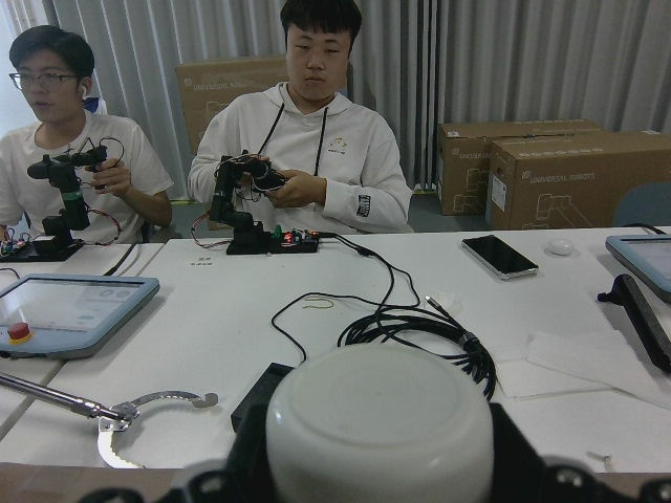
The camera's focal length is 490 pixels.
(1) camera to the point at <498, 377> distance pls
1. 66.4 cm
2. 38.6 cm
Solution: 1.
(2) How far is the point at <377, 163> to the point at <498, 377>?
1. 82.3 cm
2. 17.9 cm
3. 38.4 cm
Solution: 1.
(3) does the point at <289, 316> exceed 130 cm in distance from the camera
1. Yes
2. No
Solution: 2.
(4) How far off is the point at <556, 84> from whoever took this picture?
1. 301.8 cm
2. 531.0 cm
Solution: 1.
